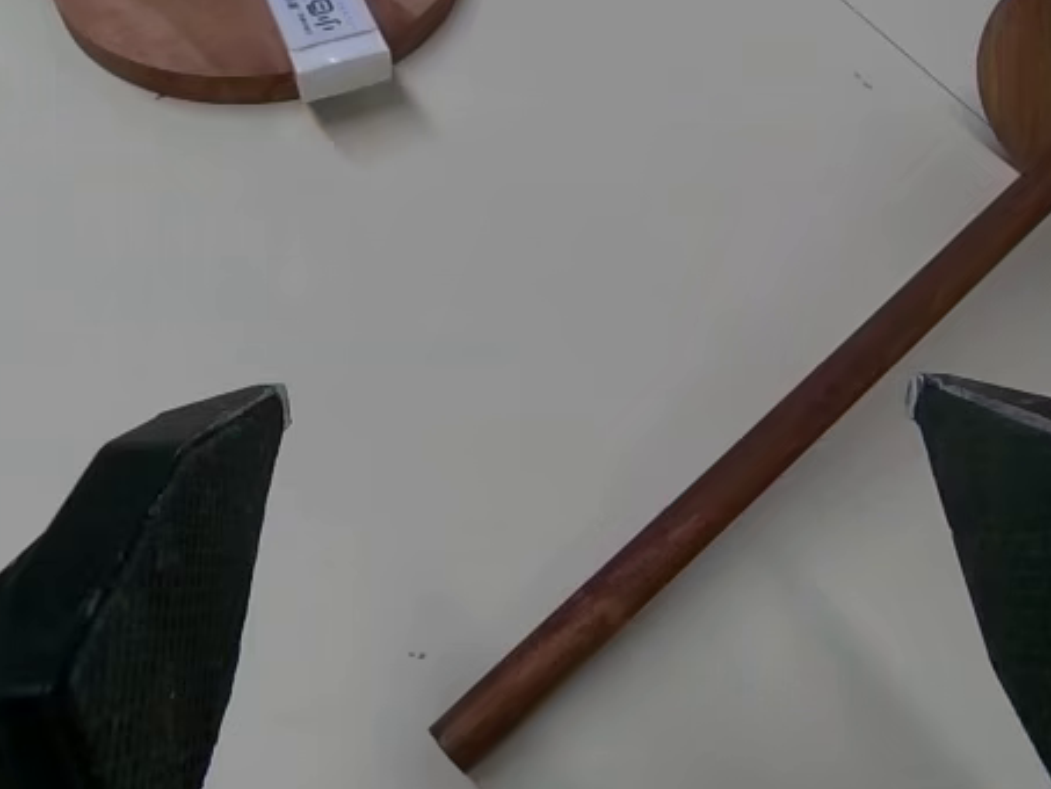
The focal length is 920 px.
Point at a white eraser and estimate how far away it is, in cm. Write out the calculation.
Location: (330, 35)
Edge pixels: (284, 37), (367, 7)
Size in the image = √((367 − 284)² + (37 − 7)²) = 88 px
Real size ≈ 2.7 cm
Depth = focal length × real size ÷ size in the image = 920 × 2.7 ÷ 88 = 28.2 cm
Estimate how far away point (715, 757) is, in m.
0.19
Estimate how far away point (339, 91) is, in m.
0.27
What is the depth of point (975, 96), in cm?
30.6
